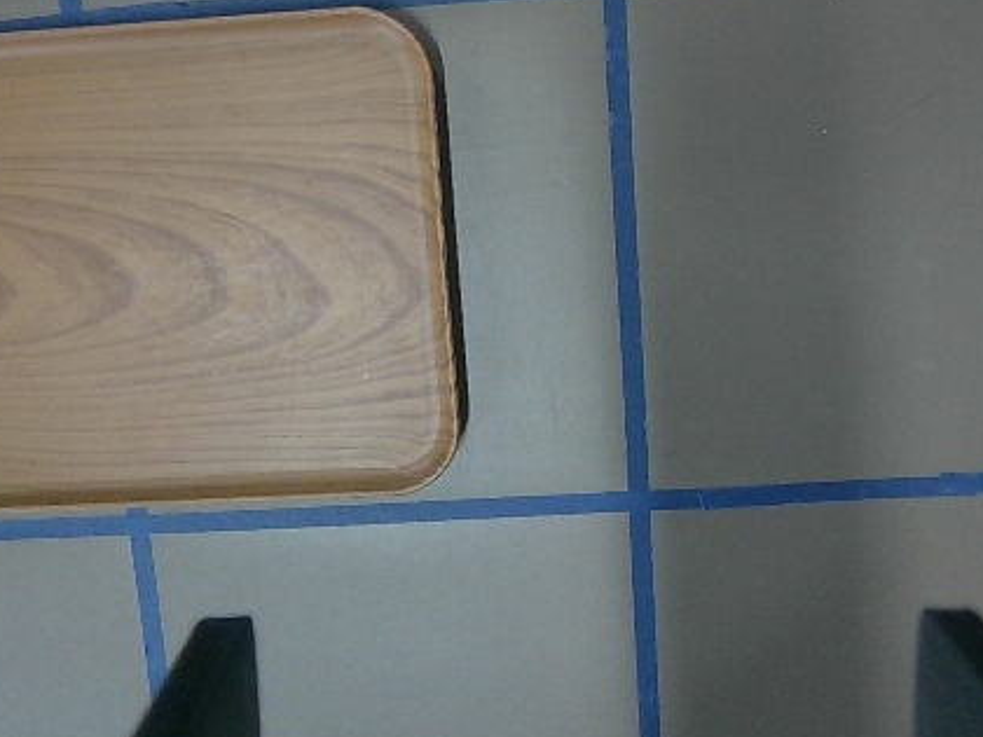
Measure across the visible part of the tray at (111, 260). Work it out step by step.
True size ≈ 22.1 cm
Edge pixels: (95, 30), (128, 501)
Size in the image = √((128 - 95)² + (501 - 30)²) = 472 px
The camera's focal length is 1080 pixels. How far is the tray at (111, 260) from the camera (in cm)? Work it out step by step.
Depth = focal length × true size / size in the image = 1080 × 22.1 / 472 = 50.6 cm
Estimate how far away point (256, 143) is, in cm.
48.4
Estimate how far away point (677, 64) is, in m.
0.471
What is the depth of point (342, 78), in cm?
47.7
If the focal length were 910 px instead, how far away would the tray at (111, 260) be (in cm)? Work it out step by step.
Depth = focal length × true size / size in the image = 910 × 22.1 / 472 = 42.6 cm
